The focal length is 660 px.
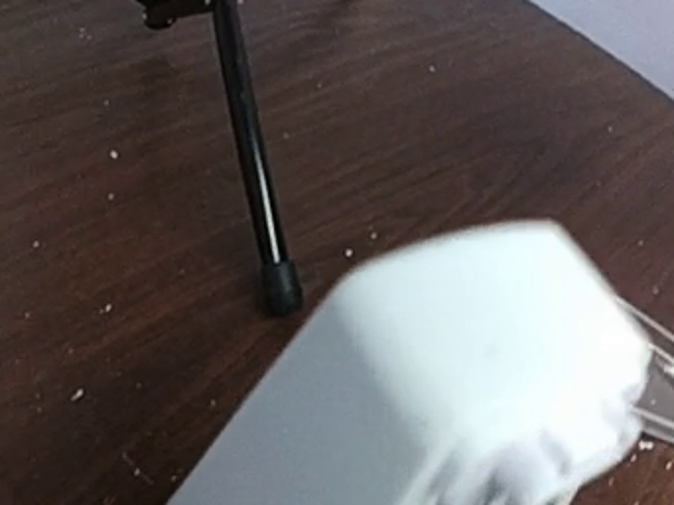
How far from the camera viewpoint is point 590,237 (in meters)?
0.41

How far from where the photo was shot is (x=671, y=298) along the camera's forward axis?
1.285 ft

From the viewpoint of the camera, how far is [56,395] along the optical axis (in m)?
0.27

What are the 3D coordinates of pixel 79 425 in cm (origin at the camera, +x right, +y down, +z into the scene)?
(-11.0, 6.9, 25.9)

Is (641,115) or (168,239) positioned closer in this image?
(168,239)

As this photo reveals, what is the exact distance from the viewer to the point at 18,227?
325 mm

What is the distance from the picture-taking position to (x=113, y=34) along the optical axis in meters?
0.47

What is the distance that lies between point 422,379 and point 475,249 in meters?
0.02

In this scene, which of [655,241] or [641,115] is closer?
[655,241]

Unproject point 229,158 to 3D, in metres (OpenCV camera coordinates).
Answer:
(-0.064, -0.056, 0.393)

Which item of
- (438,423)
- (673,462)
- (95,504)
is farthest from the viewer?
(673,462)

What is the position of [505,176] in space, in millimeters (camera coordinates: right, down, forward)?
(113, -53, 439)

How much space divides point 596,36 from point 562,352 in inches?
29.14

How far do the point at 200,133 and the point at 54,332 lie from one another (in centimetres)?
16.5

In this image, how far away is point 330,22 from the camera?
1.771 feet

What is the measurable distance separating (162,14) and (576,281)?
38.0 cm

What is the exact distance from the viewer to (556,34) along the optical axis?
639 millimetres

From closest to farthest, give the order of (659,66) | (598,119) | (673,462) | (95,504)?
(95,504) < (673,462) < (598,119) < (659,66)

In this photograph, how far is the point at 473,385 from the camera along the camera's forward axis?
7.1 centimetres

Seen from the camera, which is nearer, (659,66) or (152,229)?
(152,229)

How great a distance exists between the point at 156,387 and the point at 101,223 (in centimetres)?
10.5

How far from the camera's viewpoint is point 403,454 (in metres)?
0.07

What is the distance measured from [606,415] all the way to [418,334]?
0.03 metres
